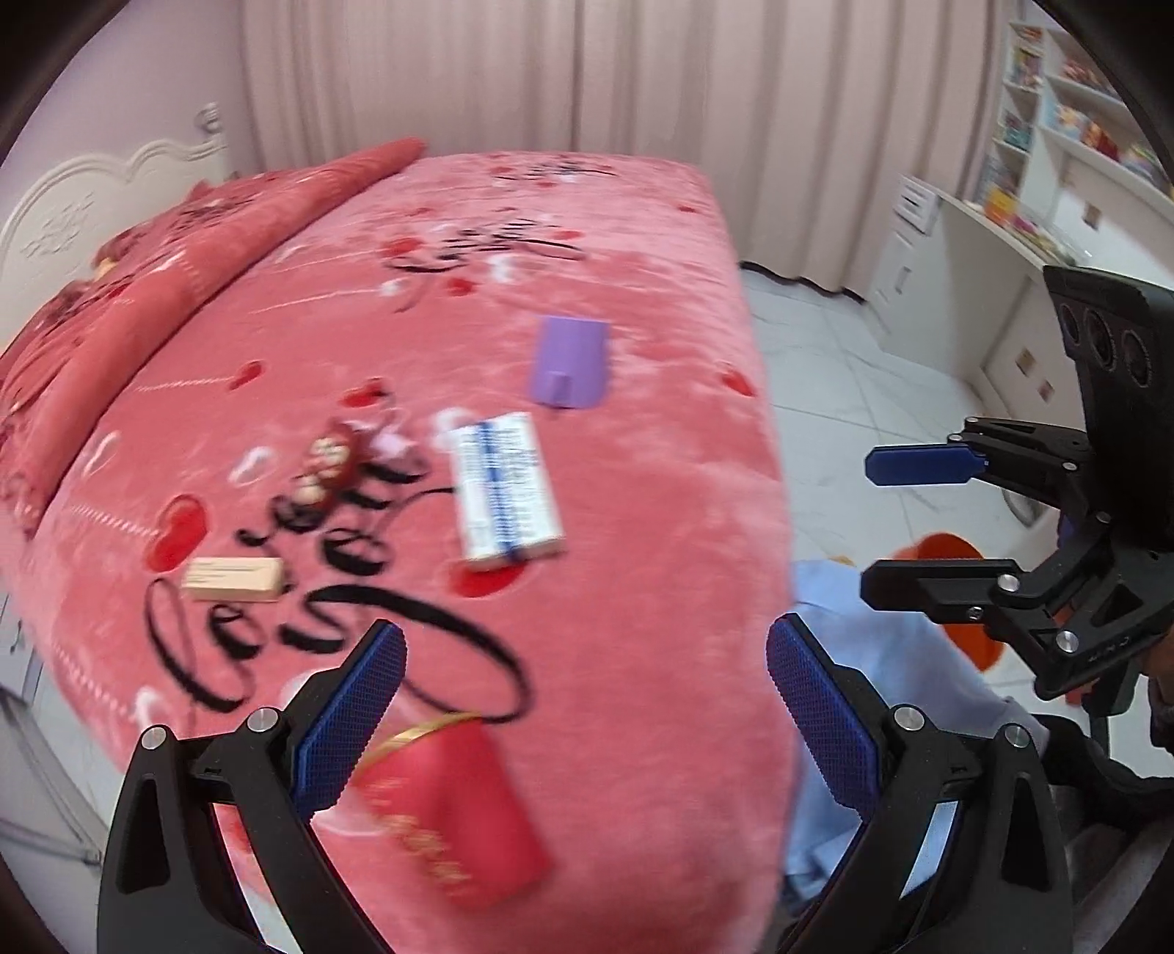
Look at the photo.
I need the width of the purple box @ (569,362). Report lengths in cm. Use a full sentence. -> The estimated width of the purple box @ (569,362) is 6.3 centimetres.
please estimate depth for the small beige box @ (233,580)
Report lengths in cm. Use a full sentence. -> The distance from the camera to the small beige box @ (233,580) is 24.5 centimetres.
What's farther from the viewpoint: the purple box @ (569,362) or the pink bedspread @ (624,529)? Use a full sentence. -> Of the purple box @ (569,362) and the pink bedspread @ (624,529), the one sitting further away is the purple box.
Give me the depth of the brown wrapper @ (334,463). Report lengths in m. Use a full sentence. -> The brown wrapper @ (334,463) lies at roughly 0.288 metres from the camera.
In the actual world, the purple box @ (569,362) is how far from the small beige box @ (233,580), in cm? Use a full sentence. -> The distance separating the purple box @ (569,362) and the small beige box @ (233,580) is roughly 30.7 centimetres.
